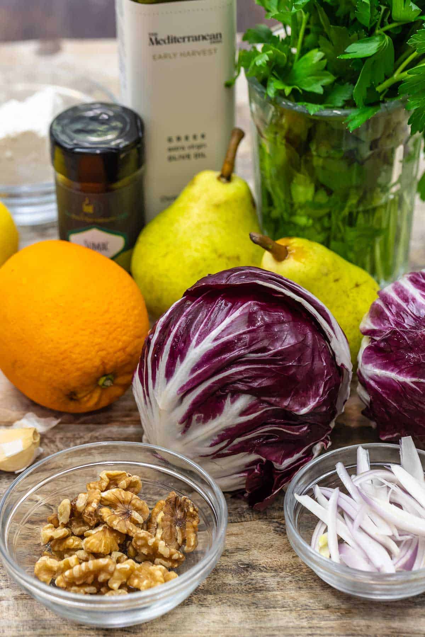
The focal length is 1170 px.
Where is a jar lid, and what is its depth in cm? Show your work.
Location: (97, 142)
Edges: (50, 145), (142, 141)
Size in pixels = √((142 − 50)² + (145 − 141)²) = 92 px
Physical size ≈ 5.0 cm
Depth = focal length × physical size / size in pixels = 1170 × 5.0 / 92 = 63.6 cm
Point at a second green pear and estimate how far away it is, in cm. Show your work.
Location: (196, 236)
Edges: (144, 296), (242, 133)
Size in pixels = √((242 − 144)² + (296 − 133)²) = 190 px
Physical size ≈ 10.4 cm
Depth = focal length × physical size / size in pixels = 1170 × 10.4 / 190 = 64.0 cm
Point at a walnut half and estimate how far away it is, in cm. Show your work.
Location: (175, 522)
Edges: (165, 499), (190, 552)
Size in pixels = √((190 − 165)² + (552 − 499)²) = 59 px
Physical size ≈ 2.7 cm
Depth = focal length × physical size / size in pixels = 1170 × 2.7 / 59 = 53.5 cm
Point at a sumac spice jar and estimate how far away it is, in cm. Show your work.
Location: (98, 177)
Edges: (92, 104), (109, 256)
Size in pixels = √((109 − 92)² + (256 − 104)²) = 153 px
Physical size ≈ 8.4 cm
Depth = focal length × physical size / size in pixels = 1170 × 8.4 / 153 = 64.2 cm
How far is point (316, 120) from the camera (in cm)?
59.7
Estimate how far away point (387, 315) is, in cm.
55.7
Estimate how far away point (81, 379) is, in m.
0.57
